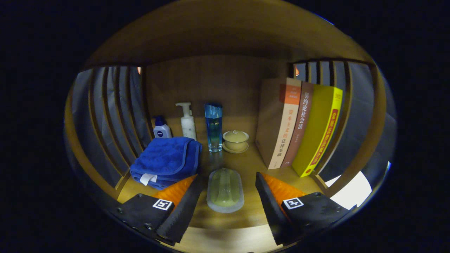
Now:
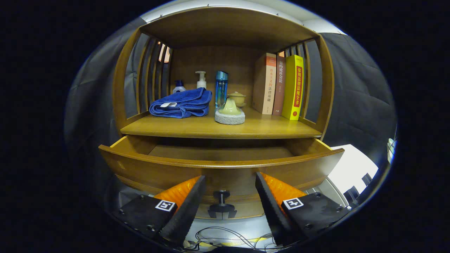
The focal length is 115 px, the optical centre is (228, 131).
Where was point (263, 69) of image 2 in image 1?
[278, 106]
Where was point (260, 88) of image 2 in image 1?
[269, 131]
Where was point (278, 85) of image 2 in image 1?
[296, 134]
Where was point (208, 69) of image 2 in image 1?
[194, 96]
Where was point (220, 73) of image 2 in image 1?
[211, 108]
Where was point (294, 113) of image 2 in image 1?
[308, 170]
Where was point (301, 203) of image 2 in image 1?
on the gripper
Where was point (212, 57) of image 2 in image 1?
[198, 77]
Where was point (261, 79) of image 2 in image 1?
[271, 119]
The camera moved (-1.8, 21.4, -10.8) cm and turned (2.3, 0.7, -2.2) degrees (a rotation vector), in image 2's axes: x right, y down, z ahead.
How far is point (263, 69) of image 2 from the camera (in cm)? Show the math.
In image 1: (278, 106)
Lens distortion: too large to triangulate
Depth ~ 35.8 cm
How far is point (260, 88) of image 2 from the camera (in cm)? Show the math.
In image 1: (269, 131)
Lens distortion: too large to triangulate
Depth ~ 41.8 cm
